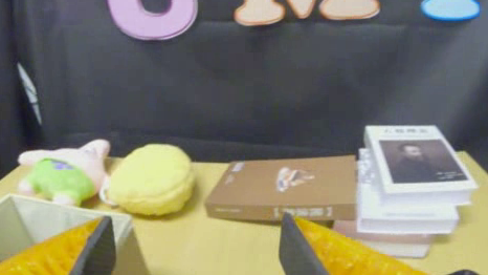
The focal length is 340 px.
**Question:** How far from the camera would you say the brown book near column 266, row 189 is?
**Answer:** 58.4 cm

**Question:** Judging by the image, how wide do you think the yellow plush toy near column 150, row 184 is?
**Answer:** 15.4 cm

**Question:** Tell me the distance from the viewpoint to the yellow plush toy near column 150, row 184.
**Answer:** 58.2 cm

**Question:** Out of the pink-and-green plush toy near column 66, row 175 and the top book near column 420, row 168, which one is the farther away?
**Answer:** the pink-and-green plush toy

